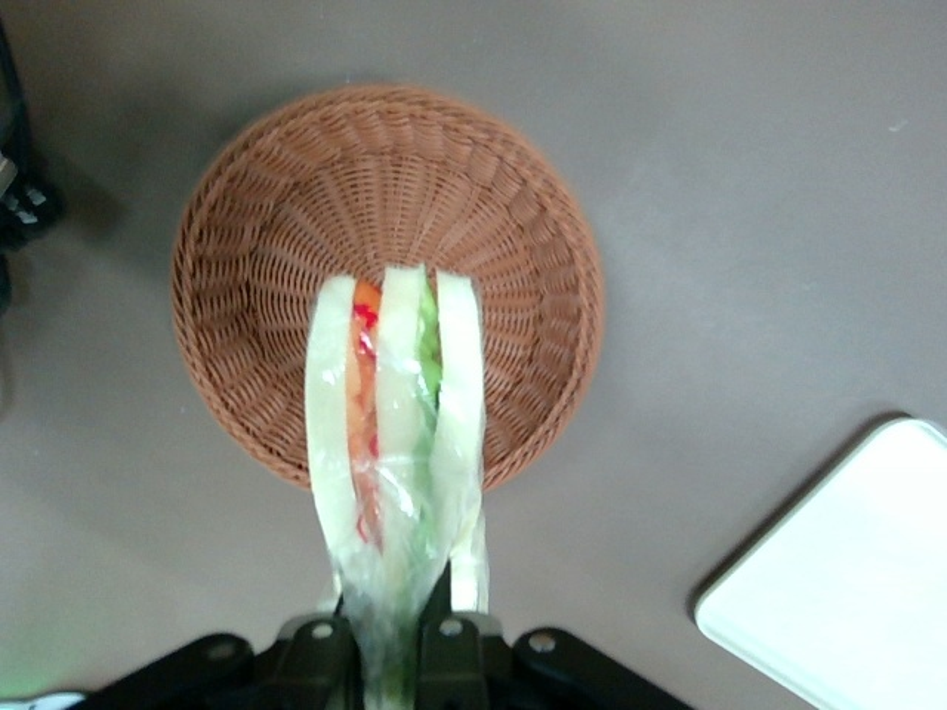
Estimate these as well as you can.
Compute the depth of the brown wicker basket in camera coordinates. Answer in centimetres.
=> approximately 40 cm
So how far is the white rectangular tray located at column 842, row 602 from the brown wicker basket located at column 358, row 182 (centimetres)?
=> approximately 56 cm
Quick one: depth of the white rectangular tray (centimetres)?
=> approximately 53 cm
